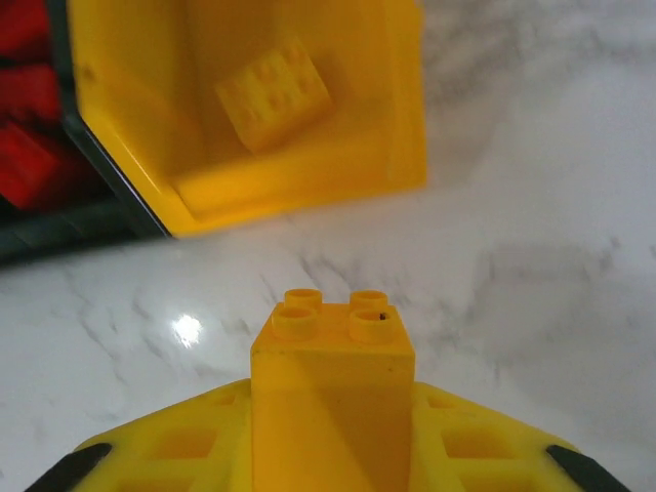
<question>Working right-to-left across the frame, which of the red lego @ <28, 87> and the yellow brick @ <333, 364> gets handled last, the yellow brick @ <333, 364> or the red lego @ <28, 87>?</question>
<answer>the red lego</answer>
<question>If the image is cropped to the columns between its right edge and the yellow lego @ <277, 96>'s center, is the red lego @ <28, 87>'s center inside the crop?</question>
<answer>no</answer>
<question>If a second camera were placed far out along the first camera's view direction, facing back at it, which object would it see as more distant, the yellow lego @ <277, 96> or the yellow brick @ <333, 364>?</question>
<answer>the yellow brick</answer>
